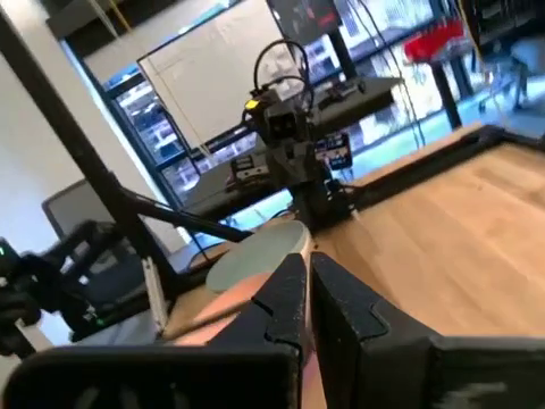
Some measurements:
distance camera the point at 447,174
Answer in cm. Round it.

around 70 cm

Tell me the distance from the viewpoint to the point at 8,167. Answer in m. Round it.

around 2.79 m

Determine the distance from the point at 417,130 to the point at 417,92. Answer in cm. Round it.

around 32 cm

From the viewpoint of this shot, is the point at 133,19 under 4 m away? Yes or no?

yes

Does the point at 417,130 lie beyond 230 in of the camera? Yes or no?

no

